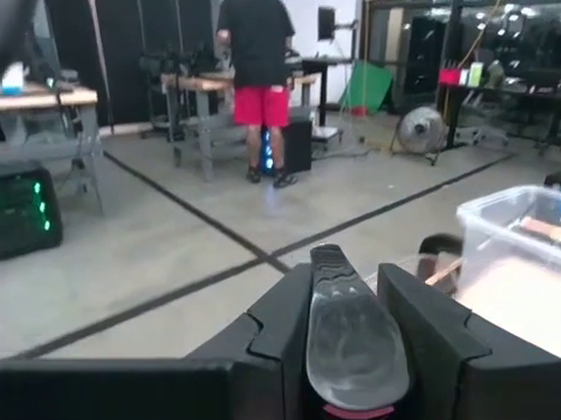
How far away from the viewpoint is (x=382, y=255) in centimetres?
231.7

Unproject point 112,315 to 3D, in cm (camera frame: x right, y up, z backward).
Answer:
(-78.7, -49.6, -188.7)

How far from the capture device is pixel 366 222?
2.733m

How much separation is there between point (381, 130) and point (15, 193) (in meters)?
4.091

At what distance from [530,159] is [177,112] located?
3784mm

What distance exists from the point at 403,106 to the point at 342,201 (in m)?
2.846

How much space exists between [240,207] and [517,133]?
343.5 cm

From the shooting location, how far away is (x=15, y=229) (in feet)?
7.779

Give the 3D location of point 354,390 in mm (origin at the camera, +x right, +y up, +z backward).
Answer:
(13, -31, -65)

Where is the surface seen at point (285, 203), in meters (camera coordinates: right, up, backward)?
(0.045, 0.051, -3.094)

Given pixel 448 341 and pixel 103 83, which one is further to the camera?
pixel 103 83

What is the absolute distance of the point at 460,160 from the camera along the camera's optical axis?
4.105m

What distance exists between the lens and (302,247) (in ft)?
7.986

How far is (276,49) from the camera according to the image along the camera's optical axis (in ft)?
8.837

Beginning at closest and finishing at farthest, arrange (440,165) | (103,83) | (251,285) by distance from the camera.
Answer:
1. (251,285)
2. (440,165)
3. (103,83)

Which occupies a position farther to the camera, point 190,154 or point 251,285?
point 190,154

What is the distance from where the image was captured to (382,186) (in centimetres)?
340.6

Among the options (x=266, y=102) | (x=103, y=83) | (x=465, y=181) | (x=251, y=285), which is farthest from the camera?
(x=103, y=83)

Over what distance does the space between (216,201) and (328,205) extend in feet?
2.904

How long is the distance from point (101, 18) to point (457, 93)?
158.96 inches

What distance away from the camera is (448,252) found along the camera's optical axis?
21.83 inches

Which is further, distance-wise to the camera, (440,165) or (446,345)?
(440,165)

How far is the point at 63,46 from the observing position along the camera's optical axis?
4.423 metres
